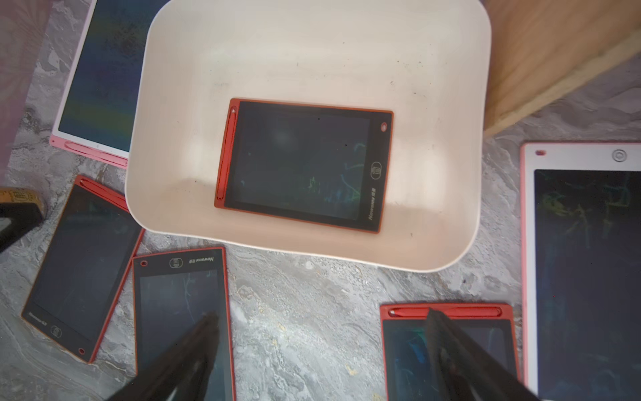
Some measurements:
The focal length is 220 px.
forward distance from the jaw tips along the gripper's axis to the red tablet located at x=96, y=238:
0.209 m
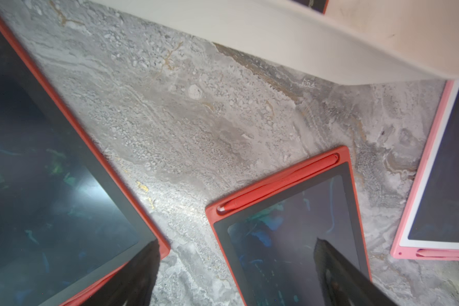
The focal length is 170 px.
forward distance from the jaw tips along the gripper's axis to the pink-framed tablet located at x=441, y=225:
0.089 m
